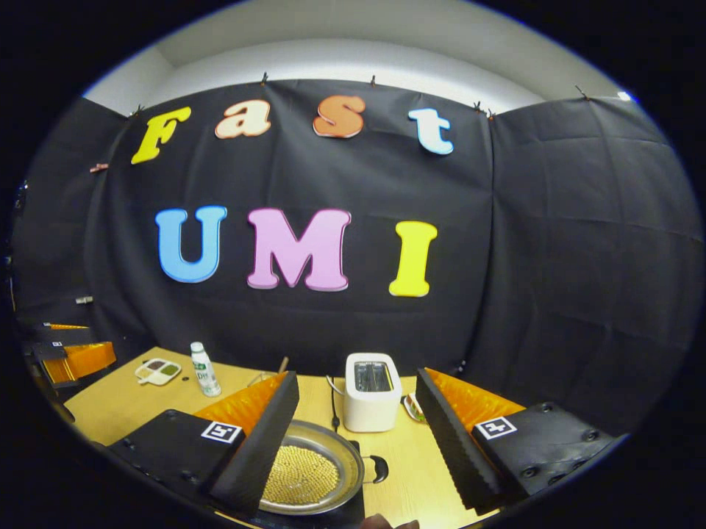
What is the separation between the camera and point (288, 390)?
0.382ft

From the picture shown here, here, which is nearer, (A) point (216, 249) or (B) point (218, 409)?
(B) point (218, 409)

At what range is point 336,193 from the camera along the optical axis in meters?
0.79

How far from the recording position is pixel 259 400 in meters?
0.10

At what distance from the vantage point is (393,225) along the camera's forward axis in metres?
0.82

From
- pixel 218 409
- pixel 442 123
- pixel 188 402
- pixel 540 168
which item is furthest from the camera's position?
pixel 442 123

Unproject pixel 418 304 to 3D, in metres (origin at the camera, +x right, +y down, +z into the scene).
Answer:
(0.245, 0.171, 0.857)

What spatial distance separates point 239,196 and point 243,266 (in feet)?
0.94

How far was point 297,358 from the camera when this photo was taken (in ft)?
2.72

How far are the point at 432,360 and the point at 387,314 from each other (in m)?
0.33

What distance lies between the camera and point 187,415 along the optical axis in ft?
0.20

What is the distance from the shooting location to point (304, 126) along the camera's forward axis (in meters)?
0.75

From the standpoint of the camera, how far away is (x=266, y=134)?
73.7 centimetres

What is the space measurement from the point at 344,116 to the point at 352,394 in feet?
3.42

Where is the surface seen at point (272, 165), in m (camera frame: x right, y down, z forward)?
(-0.291, -0.408, 0.755)

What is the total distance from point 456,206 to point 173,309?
4.039ft

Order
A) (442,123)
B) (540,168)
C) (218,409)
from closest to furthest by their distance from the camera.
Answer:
(218,409) → (540,168) → (442,123)

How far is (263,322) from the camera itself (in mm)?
802

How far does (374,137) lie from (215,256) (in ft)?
2.56

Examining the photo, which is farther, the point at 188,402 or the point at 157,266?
the point at 157,266

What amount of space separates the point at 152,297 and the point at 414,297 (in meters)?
1.08

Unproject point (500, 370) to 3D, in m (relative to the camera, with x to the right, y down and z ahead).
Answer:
(0.605, 0.489, 0.736)

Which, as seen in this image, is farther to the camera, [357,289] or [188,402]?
[357,289]
